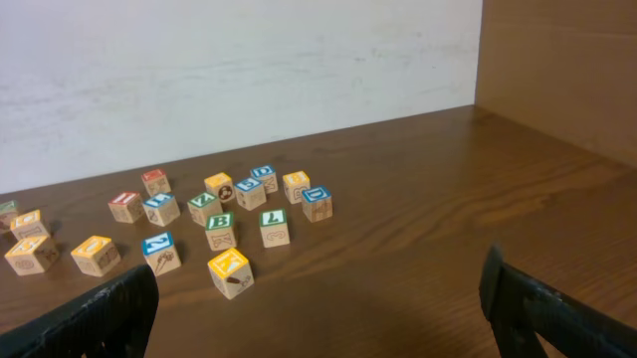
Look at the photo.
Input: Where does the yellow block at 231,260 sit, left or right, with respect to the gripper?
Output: Left.
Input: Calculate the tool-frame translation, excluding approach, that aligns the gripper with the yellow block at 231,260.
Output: Left by 82 millimeters / down by 130 millimeters.
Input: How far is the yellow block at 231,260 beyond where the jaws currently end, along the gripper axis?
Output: 177 millimeters.
